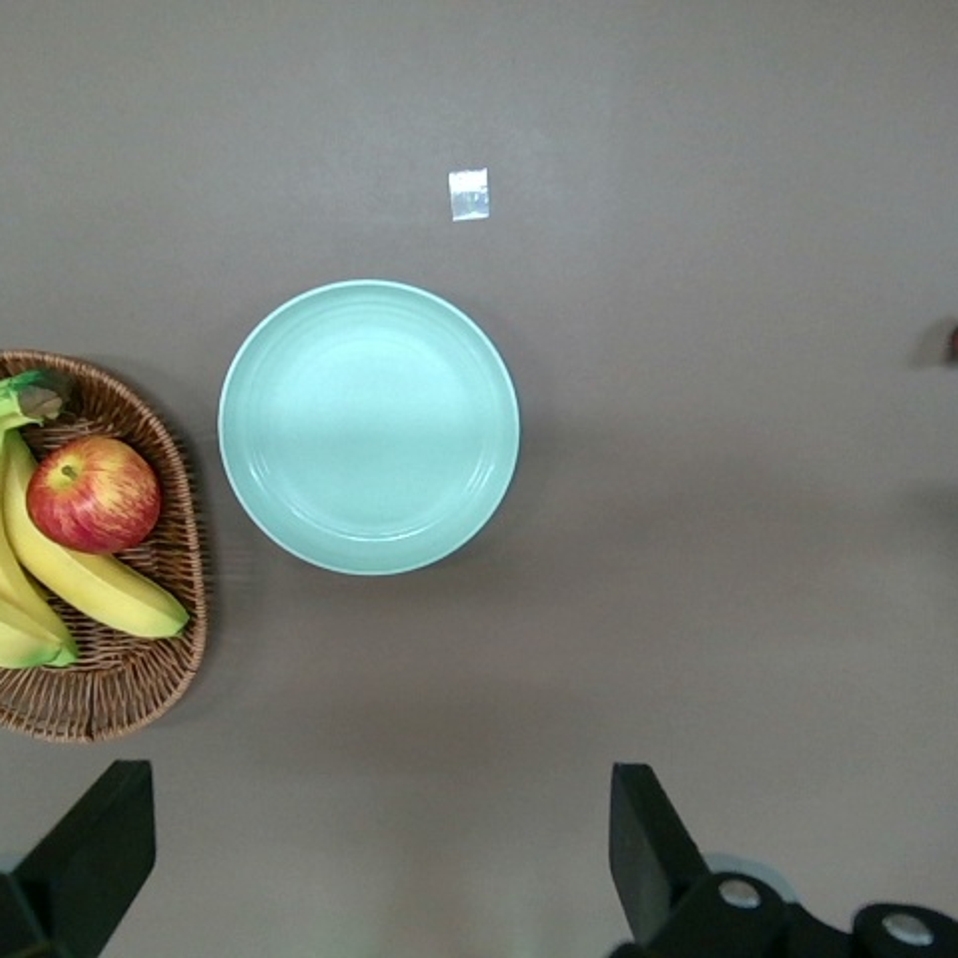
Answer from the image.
Edge to edge, the red apple at (92, 489) spans 7.7 cm.
The mint-green plate measures 19.7 cm across.
